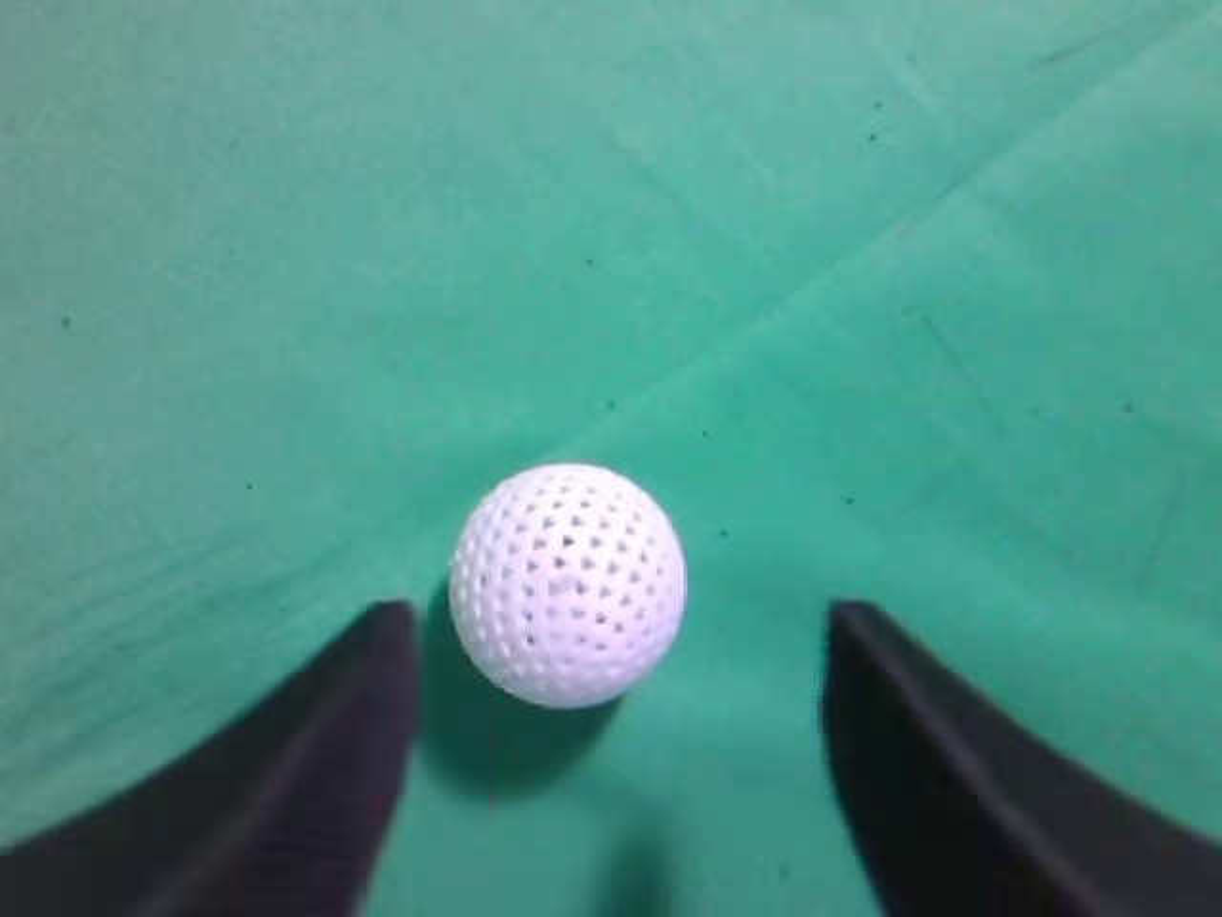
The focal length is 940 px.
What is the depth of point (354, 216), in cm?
17.7
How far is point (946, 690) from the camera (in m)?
0.10
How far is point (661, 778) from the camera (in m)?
0.18
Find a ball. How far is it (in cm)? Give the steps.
Pixel: (566, 568)
Opposite edges: (568, 465), (568, 707)
Apparent size = 707 - 465 = 242 px
Real size ≈ 3.8 cm
Distance from the camera = focal length · real size / apparent size = 940 · 3.8 / 242 = 14.8 cm
